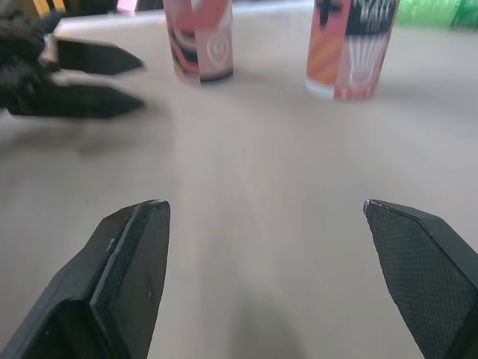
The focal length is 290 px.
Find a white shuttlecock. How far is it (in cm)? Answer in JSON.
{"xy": [366, 48], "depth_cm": 23.8}
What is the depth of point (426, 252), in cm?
7.1
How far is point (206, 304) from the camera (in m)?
0.117
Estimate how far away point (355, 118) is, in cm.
23.9
